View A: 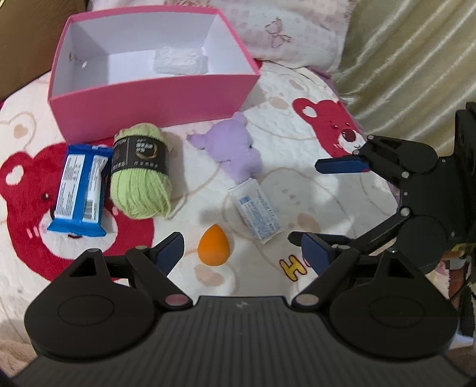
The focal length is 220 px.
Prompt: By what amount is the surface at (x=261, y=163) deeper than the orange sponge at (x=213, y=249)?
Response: 8.7 centimeters.

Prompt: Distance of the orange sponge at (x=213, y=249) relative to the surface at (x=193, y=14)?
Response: 40.7 centimeters.

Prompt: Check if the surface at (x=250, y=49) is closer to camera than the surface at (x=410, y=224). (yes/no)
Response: No.

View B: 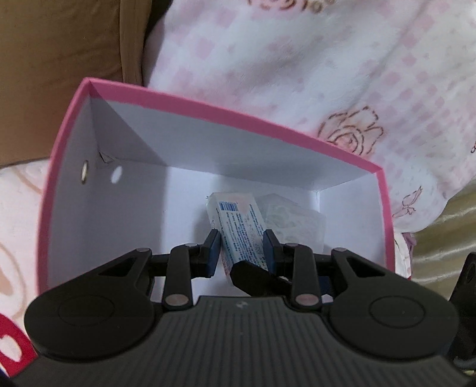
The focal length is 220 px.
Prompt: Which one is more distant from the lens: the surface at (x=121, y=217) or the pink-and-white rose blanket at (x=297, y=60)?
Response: The surface at (x=121, y=217).

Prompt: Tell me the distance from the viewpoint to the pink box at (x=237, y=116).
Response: 13.4 centimeters.

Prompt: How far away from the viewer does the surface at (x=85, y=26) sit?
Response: 8.3 centimeters.

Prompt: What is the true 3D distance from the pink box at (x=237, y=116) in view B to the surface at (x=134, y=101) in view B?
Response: 6.3 centimeters.

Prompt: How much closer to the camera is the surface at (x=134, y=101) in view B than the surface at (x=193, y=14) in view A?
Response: 21.4 centimeters.

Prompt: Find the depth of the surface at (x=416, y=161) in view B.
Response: 24.2 centimeters.

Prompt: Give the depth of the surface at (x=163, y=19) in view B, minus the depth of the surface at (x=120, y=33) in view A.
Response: -16.6 centimeters.

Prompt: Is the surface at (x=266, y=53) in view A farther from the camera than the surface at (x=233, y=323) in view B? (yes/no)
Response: Yes.

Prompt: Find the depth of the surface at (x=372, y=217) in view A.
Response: 40.9 centimeters.

